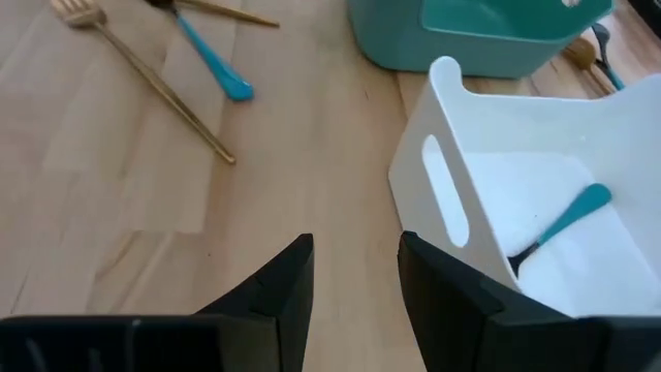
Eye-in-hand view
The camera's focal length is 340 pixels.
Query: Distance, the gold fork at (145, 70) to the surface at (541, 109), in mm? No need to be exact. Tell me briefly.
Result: Estimated: 273 mm.
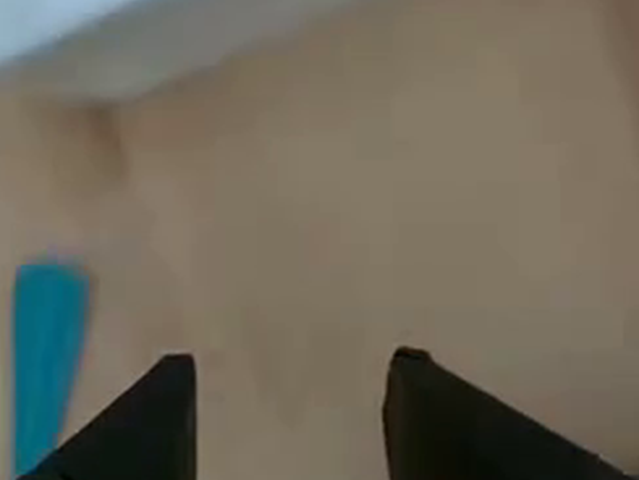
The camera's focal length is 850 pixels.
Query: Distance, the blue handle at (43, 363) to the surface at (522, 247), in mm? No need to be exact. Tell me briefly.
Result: Estimated: 111 mm.
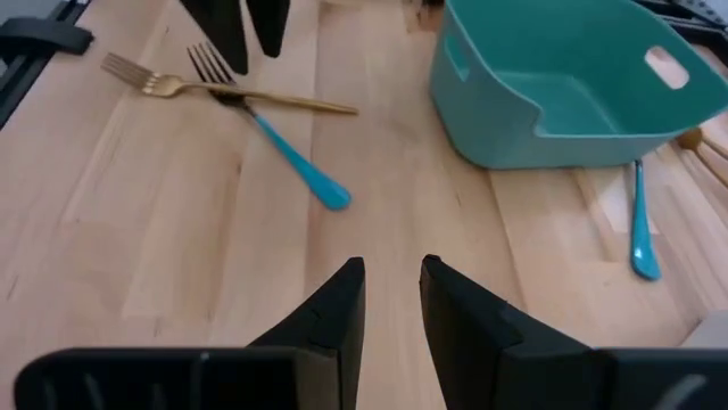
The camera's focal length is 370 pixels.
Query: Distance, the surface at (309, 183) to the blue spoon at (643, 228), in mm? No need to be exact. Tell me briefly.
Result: Estimated: 255 mm.
